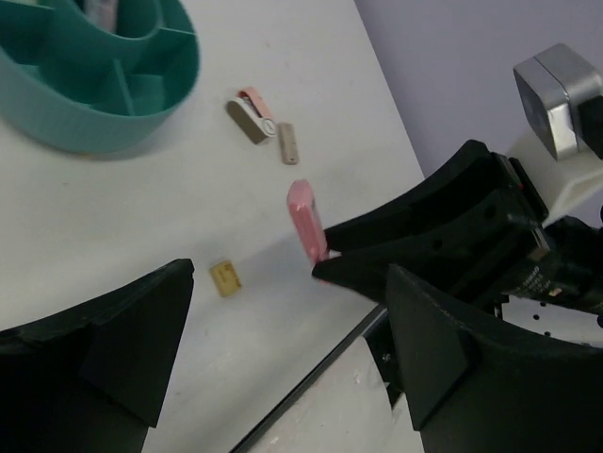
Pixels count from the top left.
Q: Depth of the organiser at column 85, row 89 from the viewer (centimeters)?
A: I'd say 28 centimeters.
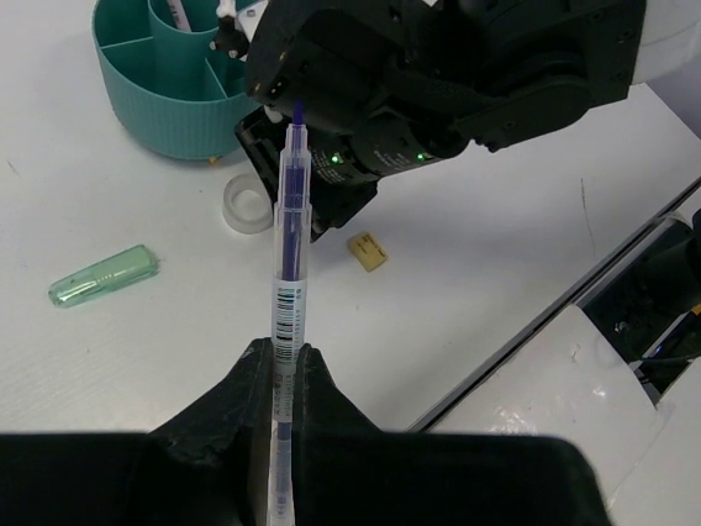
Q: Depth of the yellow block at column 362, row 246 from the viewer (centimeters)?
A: I'd say 45 centimeters.
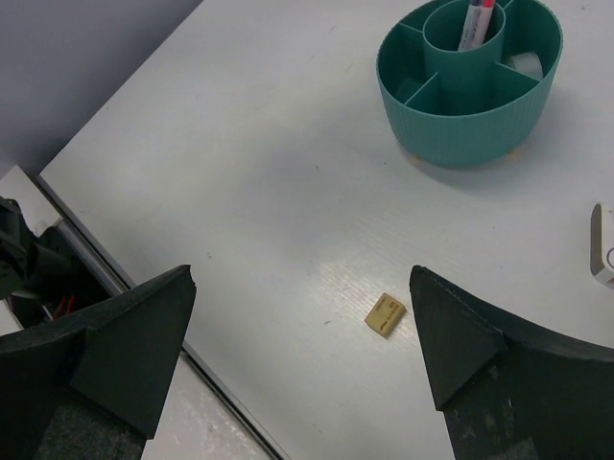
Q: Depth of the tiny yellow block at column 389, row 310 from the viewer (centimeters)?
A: I'd say 33 centimeters.
